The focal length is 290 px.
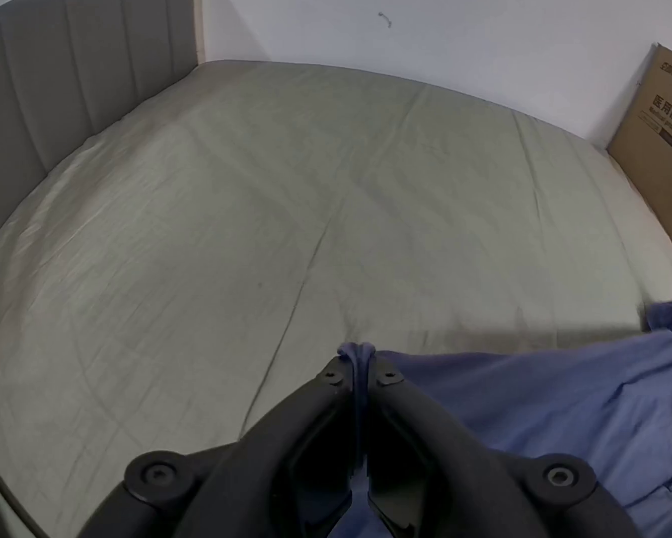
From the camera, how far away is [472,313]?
261 millimetres

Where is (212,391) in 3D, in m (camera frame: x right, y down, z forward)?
(-0.099, 0.099, 0.204)

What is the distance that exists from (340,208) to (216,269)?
15.6 cm

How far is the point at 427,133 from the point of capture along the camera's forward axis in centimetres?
47.3

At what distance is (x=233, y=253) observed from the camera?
281 mm

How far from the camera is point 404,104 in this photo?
554mm

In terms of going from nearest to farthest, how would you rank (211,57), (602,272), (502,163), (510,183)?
(602,272) < (510,183) < (502,163) < (211,57)

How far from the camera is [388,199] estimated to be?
1.142 feet

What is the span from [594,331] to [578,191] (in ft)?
1.157

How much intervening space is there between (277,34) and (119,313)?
0.862 m

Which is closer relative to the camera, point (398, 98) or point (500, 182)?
point (500, 182)

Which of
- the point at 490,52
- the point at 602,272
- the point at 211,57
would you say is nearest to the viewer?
the point at 602,272

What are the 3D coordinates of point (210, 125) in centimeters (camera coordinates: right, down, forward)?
(-23.0, -24.6, 43.4)

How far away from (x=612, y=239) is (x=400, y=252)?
0.436m

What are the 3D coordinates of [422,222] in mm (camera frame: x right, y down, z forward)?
(104, -55, 329)

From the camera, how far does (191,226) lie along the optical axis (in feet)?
0.973

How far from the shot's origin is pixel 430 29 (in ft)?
1.892

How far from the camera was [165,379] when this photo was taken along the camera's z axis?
0.666 feet

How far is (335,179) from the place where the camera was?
0.363 metres

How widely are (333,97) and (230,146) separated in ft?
0.900

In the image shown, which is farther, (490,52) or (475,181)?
(490,52)

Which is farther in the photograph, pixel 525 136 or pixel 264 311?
pixel 525 136

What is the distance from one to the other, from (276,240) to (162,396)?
188 mm
